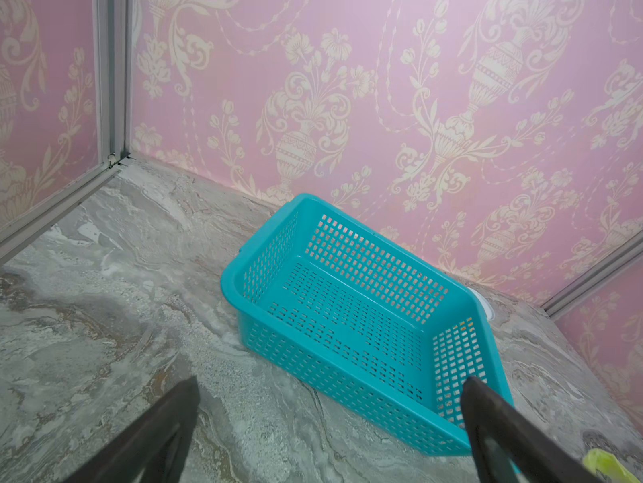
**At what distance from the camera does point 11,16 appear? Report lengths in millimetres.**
299 mm

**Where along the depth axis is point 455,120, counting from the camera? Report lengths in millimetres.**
517 mm

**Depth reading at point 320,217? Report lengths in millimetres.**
470 mm

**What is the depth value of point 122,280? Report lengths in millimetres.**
339 mm

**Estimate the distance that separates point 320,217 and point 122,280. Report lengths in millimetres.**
287 mm

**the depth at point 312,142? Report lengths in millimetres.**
545 mm

